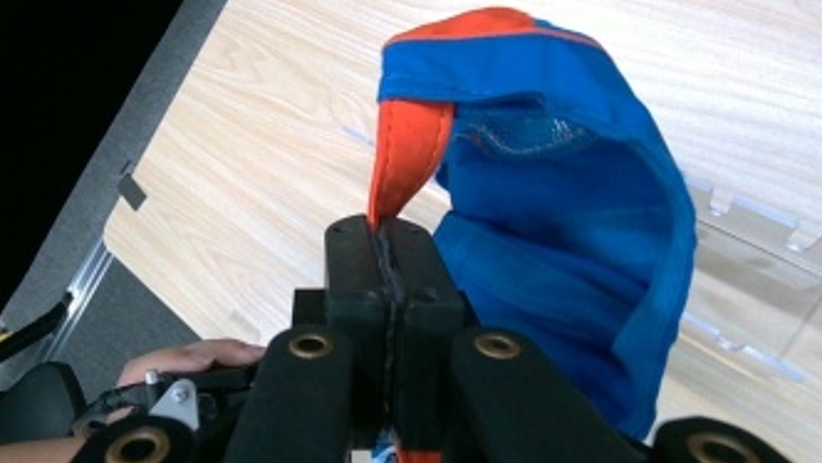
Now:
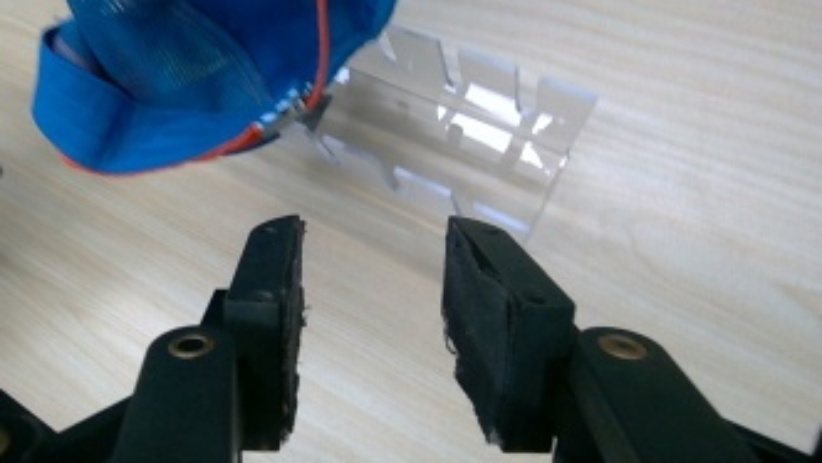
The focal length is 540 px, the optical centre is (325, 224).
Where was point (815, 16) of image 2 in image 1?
out of view
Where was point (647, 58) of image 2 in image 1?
out of view
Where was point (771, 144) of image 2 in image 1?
out of view
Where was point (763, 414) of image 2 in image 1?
out of view
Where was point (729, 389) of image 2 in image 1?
out of view
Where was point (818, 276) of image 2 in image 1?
out of view
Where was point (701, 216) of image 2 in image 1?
out of view
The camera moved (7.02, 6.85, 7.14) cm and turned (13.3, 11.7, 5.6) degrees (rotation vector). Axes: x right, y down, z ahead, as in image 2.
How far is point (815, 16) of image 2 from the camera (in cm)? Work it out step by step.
Match in image 1: out of view, so can't triangulate
Depth by eye ≈ 27.3 cm
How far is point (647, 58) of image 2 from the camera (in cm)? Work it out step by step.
Match in image 1: out of view, so can't triangulate
Depth by eye ≈ 29.0 cm
